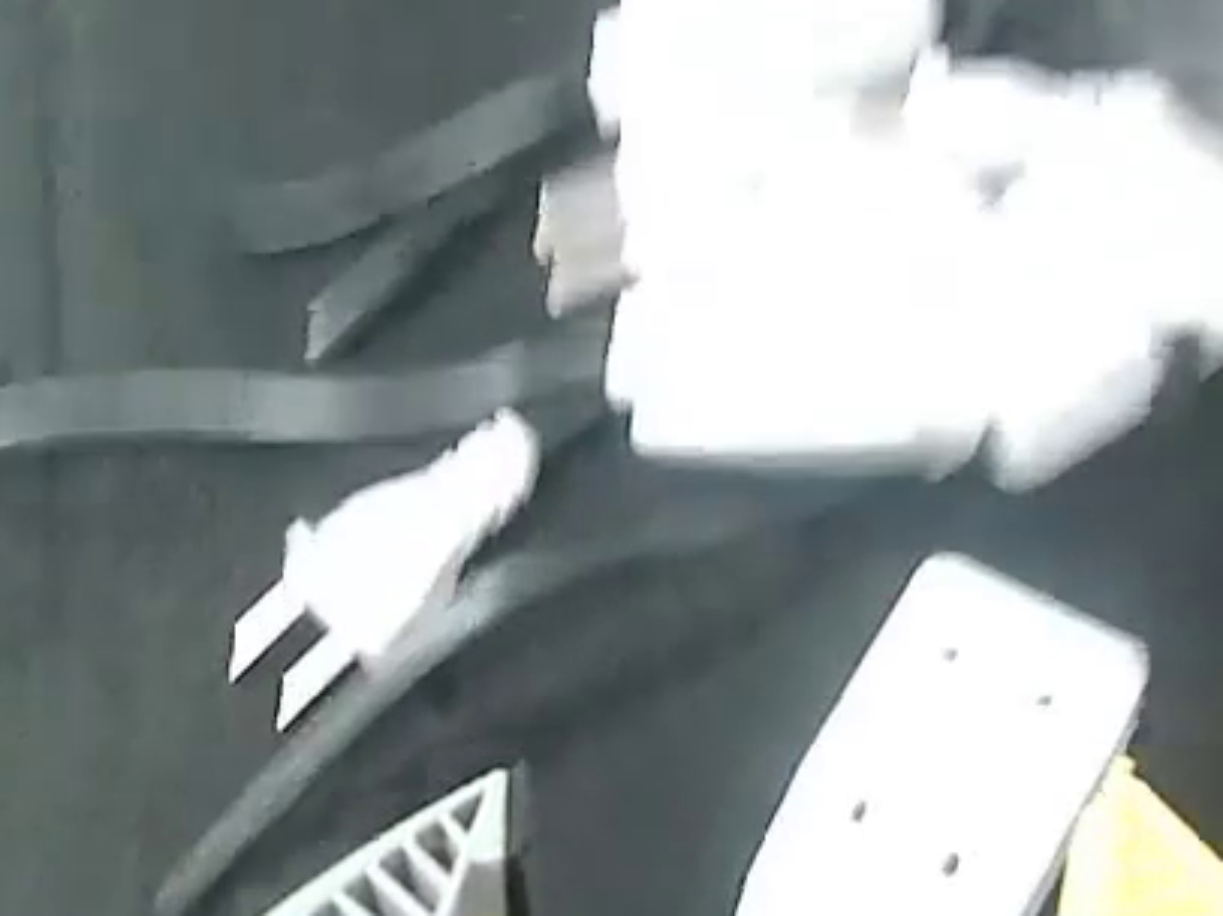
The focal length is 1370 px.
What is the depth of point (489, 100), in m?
0.261
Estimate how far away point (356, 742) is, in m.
0.202
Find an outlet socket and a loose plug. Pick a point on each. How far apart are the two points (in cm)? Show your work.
Outlet socket: pixel (947, 796), depth ≈ 16.2 cm
Loose plug: pixel (381, 546), depth ≈ 20.6 cm
Offset across the image ≈ 8.0 cm
Depth offset = 20.6 - 16.2 = 4.4 cm
Straight-line distance = sqrt(offset across the image^2 + depth offset^2) = sqrt(8.0^2 + 4.4^2) = 9.1 cm
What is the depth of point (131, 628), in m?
0.221
